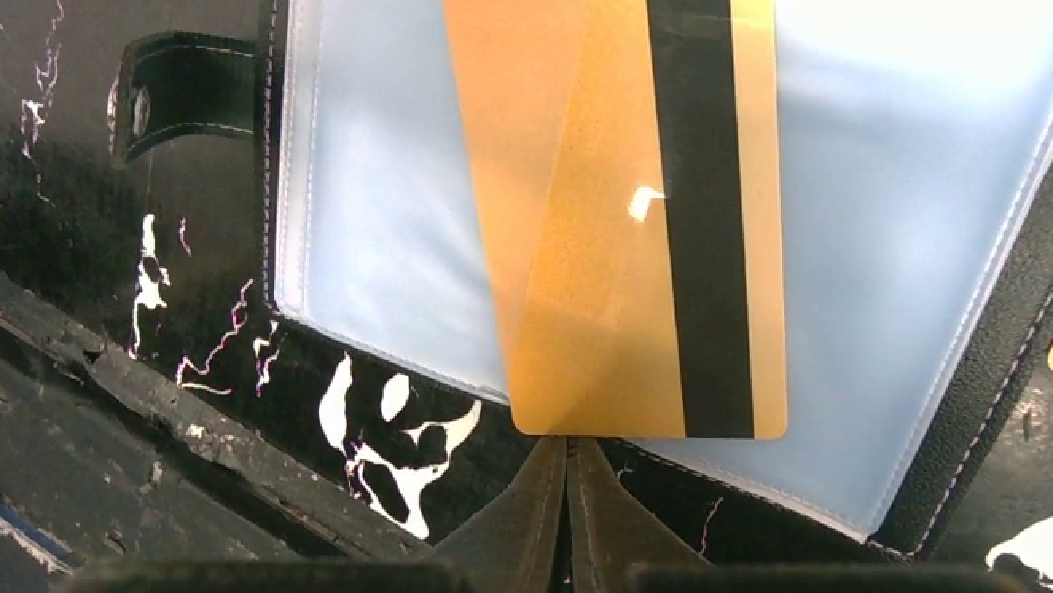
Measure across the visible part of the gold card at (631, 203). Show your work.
Actual size: about 4.0 cm
Edges: (548, 203), (779, 203)
Size in the image = 779 - 548 = 231 px
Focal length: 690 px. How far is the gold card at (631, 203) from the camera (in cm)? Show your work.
Distance from the camera = focal length * actual size / size in the image = 690 * 4.0 / 231 = 11.9 cm
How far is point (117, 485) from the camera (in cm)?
22.3
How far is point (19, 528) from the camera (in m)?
0.246
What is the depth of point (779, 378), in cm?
12.5
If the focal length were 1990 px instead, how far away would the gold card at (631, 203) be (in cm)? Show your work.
Distance from the camera = focal length * actual size / size in the image = 1990 * 4.0 / 231 = 34.5 cm
